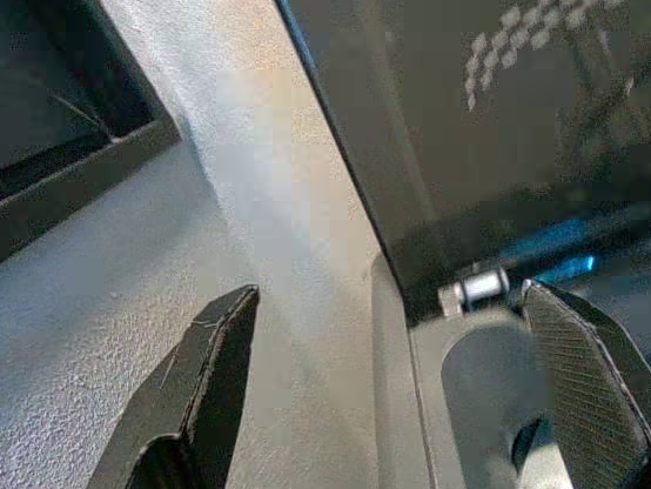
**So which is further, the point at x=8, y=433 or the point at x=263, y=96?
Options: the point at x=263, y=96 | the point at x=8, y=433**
the point at x=263, y=96

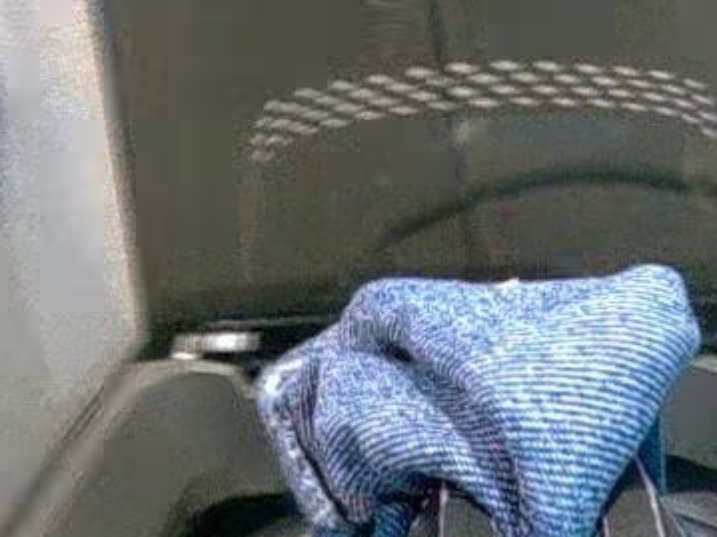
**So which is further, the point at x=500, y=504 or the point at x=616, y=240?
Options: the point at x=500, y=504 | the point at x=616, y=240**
the point at x=616, y=240

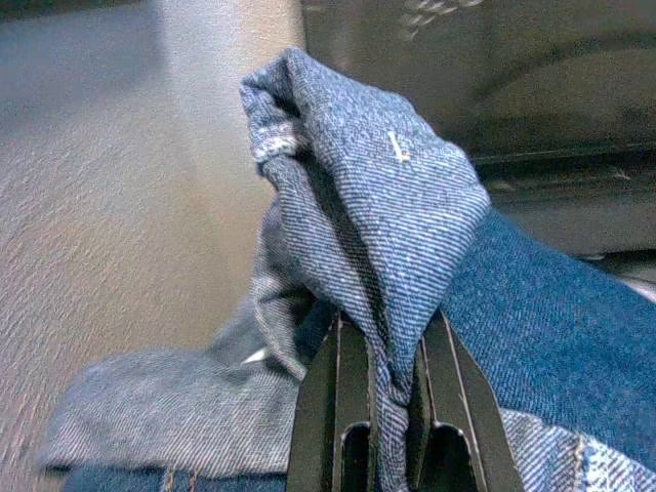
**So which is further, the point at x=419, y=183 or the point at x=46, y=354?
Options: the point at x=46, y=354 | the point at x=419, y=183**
the point at x=46, y=354

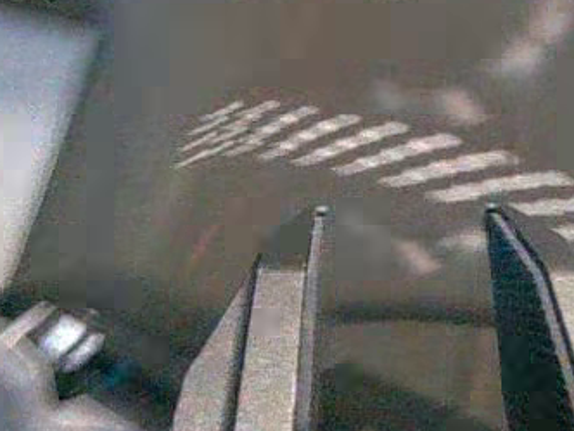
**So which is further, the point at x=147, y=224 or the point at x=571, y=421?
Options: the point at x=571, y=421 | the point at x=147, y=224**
the point at x=147, y=224

